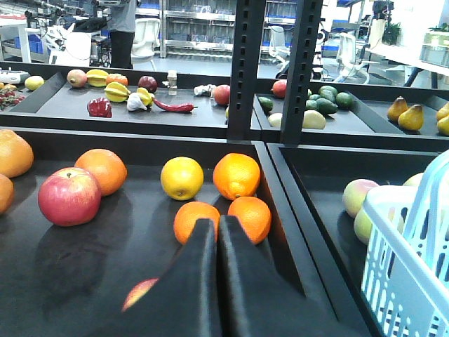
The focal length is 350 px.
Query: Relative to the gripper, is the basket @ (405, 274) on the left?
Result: Nope.
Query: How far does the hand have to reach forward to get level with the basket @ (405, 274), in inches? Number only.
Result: 7
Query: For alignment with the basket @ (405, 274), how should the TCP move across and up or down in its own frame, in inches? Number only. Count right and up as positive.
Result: (8, -7)
